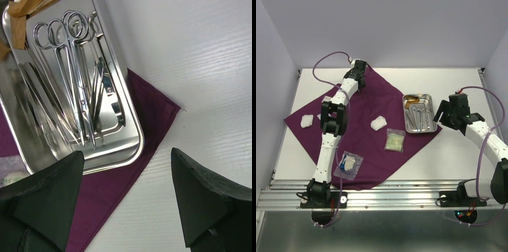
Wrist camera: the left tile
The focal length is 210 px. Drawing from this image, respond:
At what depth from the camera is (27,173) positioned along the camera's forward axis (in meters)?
0.306

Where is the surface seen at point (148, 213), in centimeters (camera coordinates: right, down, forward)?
(2.9, 11.3, 26.7)

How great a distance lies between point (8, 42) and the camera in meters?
0.283

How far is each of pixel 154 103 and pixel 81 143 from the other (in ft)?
0.364

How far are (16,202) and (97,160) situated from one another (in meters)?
0.198

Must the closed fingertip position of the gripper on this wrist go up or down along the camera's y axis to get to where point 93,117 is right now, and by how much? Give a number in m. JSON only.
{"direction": "up", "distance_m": 0.031}

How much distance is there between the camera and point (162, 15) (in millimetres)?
219

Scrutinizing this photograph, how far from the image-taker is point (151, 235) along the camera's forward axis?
273mm

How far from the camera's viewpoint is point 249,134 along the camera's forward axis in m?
0.214

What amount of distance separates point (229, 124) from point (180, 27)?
0.116 meters

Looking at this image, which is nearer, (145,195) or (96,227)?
(145,195)

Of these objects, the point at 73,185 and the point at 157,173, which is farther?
the point at 157,173

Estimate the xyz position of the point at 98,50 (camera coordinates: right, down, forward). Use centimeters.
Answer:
(-3.2, -8.9, 24.6)

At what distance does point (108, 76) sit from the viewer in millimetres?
247

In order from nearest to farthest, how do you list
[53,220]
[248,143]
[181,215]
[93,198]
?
[53,220]
[181,215]
[248,143]
[93,198]

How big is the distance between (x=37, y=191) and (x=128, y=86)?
17.8 cm

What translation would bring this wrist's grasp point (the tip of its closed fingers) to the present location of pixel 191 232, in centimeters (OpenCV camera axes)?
(3.1, 3.1, -5.2)

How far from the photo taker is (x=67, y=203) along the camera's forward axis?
0.371 ft

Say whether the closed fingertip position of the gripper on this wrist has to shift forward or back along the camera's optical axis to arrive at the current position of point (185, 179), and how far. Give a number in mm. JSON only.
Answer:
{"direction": "back", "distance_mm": 42}

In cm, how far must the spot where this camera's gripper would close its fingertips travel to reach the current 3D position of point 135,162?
11.0

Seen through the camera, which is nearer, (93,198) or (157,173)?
(157,173)

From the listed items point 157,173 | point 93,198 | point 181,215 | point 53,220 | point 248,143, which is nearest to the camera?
point 53,220

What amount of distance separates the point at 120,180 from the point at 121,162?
61mm

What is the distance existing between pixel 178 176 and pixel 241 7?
0.182 m

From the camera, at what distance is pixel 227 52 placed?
207 mm

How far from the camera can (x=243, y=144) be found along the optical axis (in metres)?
0.218

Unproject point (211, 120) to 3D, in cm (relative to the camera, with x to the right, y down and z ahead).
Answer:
(9.3, -0.6, 22.3)
